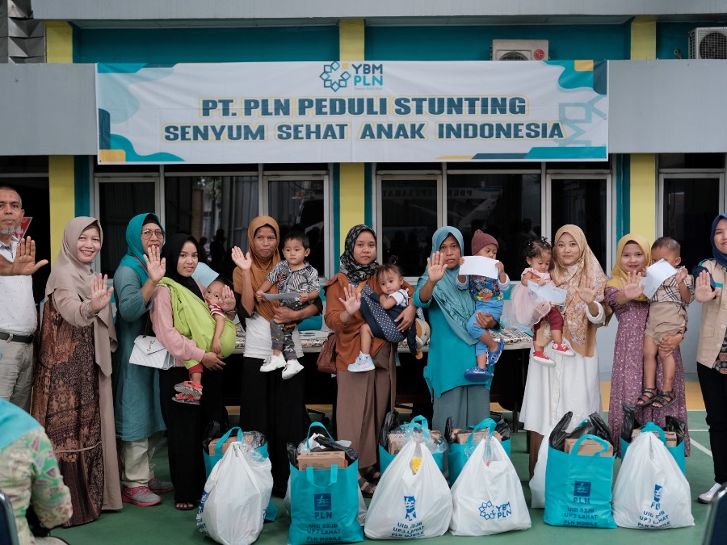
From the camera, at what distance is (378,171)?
834 cm

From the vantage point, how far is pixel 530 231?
8.51 meters

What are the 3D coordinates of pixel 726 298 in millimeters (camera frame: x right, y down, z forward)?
(1906, 136, 4354)

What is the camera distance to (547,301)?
4.55 meters

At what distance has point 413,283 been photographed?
8360 millimetres

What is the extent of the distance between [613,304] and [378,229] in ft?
13.2

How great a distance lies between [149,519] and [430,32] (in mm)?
5618

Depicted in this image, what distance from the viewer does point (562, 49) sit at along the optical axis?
826 centimetres

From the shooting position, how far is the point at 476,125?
7.78m

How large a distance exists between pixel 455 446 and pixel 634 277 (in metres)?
1.38

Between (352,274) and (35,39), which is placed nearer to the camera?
(352,274)

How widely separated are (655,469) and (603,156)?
14.0 feet

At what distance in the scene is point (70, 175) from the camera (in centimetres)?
820

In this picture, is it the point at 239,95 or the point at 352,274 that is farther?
the point at 239,95

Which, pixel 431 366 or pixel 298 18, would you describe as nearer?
pixel 431 366

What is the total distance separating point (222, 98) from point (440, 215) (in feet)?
7.95

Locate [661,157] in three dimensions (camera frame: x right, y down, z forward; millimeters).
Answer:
(2992, -1150, 8324)

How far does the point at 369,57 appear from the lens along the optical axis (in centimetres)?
829

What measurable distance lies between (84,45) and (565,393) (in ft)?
20.0

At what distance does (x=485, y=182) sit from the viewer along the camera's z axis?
845cm

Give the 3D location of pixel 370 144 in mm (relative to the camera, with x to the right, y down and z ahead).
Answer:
(65, -1201, 7813)
